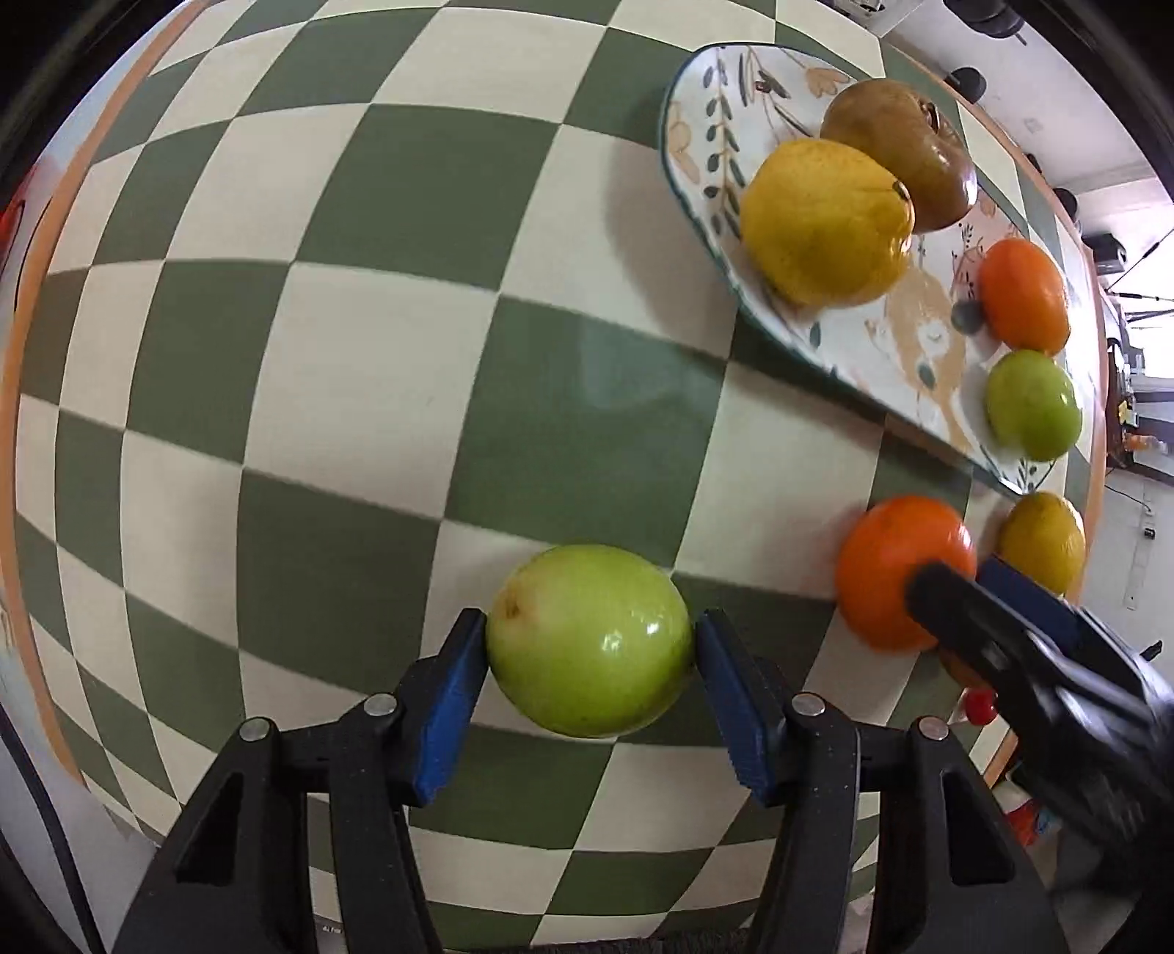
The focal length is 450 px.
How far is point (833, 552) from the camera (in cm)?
16.2
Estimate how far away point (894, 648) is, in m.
0.133
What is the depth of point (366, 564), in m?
0.137
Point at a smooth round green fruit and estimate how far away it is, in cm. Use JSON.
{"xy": [588, 637], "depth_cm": 9.2}
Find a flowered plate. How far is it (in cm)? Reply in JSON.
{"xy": [919, 349], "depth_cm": 14.8}
